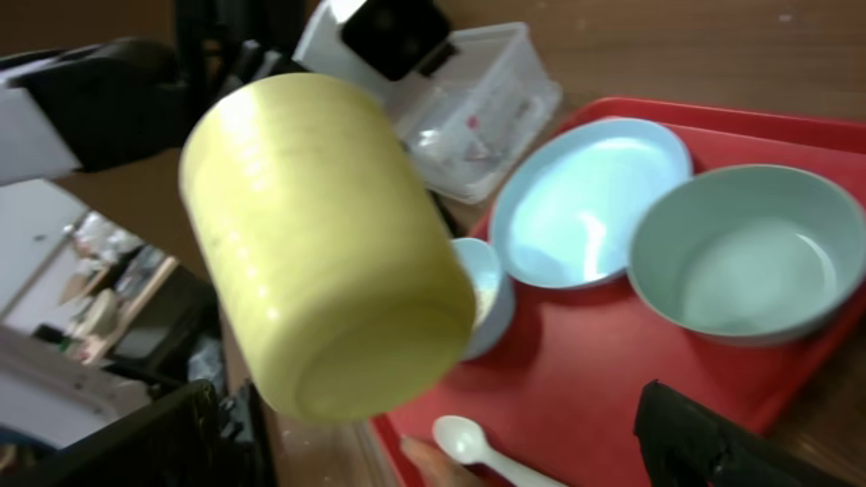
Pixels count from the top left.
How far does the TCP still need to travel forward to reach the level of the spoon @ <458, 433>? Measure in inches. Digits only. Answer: 7.4
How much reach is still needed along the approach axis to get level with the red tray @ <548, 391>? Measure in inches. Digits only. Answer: 7.4
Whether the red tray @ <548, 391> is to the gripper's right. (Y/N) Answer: Y
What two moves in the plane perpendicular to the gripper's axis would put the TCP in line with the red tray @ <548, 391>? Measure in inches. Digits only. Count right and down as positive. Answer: [+3.6, +6.8]
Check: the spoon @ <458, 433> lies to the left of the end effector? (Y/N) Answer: N
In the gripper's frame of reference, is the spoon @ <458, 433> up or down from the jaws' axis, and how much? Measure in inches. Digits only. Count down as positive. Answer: +8.6
